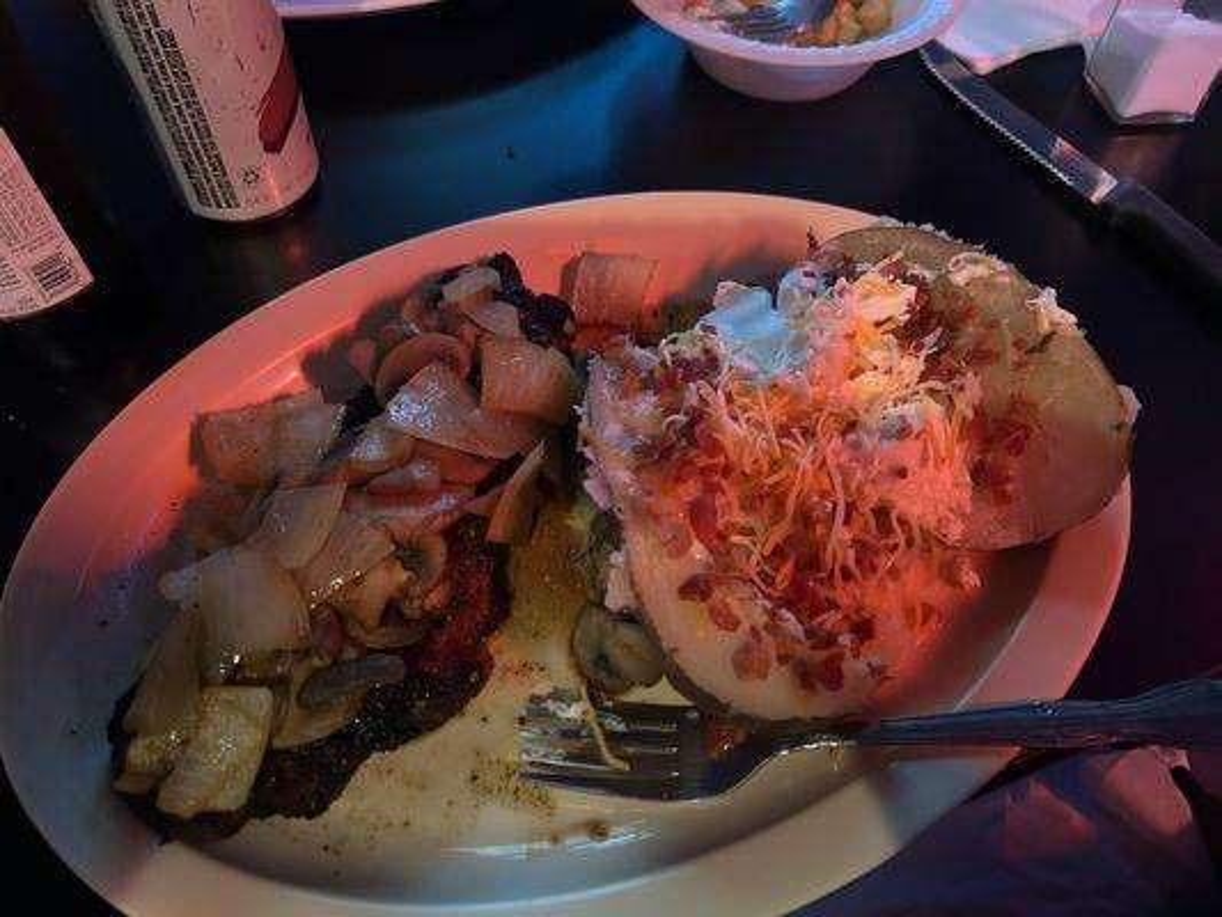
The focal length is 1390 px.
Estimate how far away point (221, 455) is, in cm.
39.4
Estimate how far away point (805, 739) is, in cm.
34.9
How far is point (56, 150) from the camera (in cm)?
38.4
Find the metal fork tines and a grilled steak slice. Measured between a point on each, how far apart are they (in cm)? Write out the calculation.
Metal fork tines: pixel (636, 746), depth: about 36.1 cm
Grilled steak slice: pixel (379, 711), depth: about 35.8 cm
Offset across the image: about 6.7 cm
Depth offset = 36.1 - 35.8 = 0.3 cm
Distance = sqrt(offset across the image^2 + depth offset^2) = sqrt(6.7^2 + 0.3^2) = 6.7 cm
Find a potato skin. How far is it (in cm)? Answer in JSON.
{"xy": [1019, 388], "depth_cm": 38.1}
